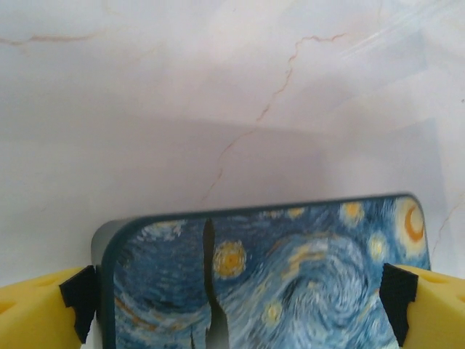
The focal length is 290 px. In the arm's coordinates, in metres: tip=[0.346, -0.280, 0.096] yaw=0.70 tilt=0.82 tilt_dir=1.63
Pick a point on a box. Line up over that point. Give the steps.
Box: pixel (276, 283)
Where the gripper would land: (228, 277)
Error right in the picture ≈ 0.021 m
Error up in the picture ≈ -0.005 m
Picture right, in the arm's axes = (cos(yaw), sin(yaw)) = (cos(0.70), sin(0.70)) = (0.765, 0.644)
Picture up, in the arm's axes = (-sin(yaw), cos(yaw)) = (-0.644, 0.765)
Move = error right × picture right + error up × picture up = 0.021 × (0.765, 0.644) + (-0.005) × (-0.644, 0.765) = (0.019, 0.010) m
Target = tip + move = (0.346, -0.280) + (0.019, 0.010) = (0.365, -0.270) m
Distance to move = √(0.019² + 0.010²) = 0.021 m
Lined up before moving (within 0.02 m)? 0.021 ≥ 0.02, so no
